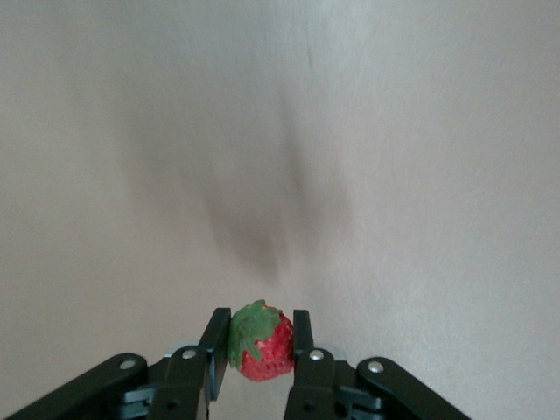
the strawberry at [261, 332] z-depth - 135 mm
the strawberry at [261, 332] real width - 27 mm
